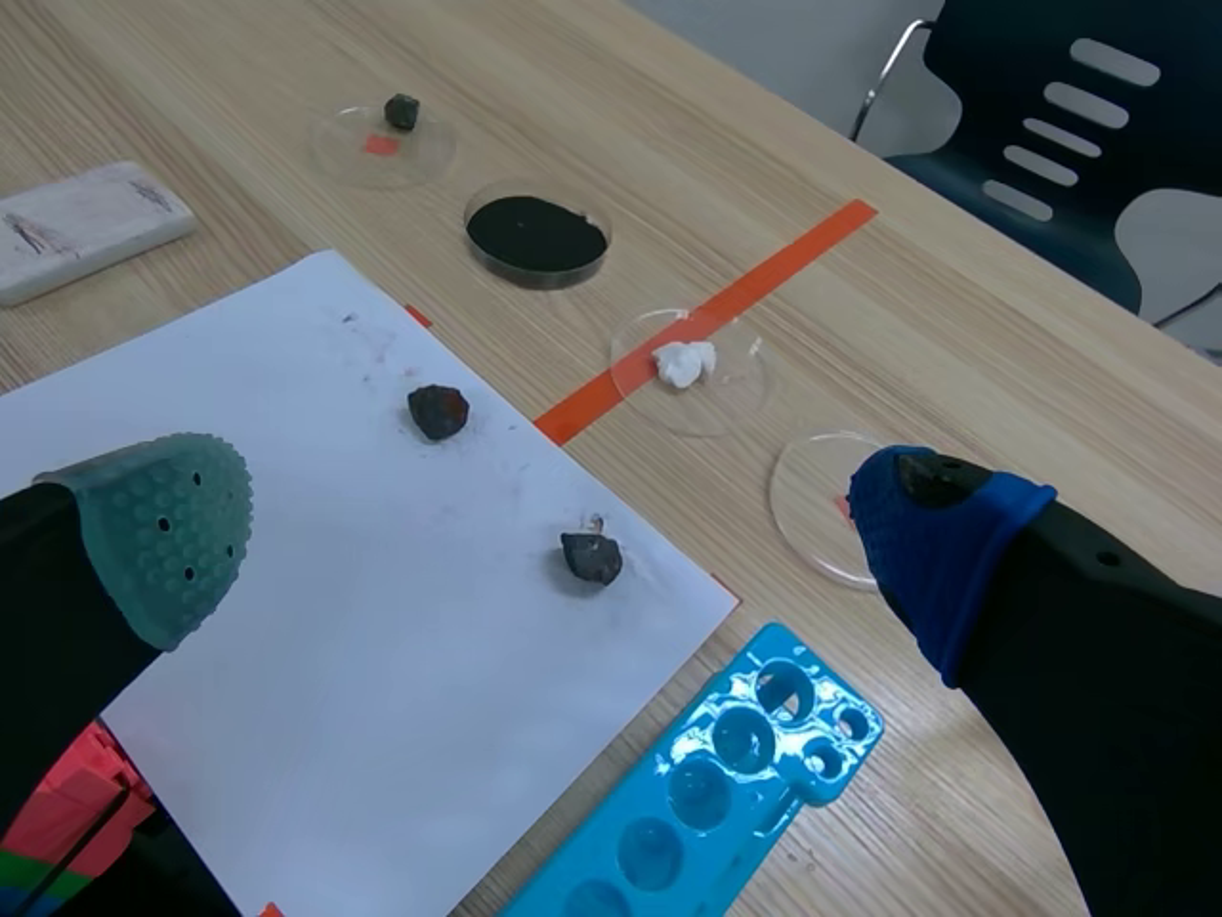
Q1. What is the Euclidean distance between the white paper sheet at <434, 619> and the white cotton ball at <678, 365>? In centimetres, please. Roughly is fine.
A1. Close to 18 cm.

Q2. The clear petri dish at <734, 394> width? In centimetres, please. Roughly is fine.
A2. That'd be about 9 cm.

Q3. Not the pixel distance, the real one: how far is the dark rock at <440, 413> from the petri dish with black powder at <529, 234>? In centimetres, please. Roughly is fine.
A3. That's roughly 16 cm.

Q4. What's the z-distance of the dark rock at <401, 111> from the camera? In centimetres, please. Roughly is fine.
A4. It's about 49 cm away.

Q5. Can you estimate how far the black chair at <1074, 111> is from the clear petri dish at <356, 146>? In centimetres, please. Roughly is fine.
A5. Around 97 cm, point to point.

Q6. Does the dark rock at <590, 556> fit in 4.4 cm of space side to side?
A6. yes

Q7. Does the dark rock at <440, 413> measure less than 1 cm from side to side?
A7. no

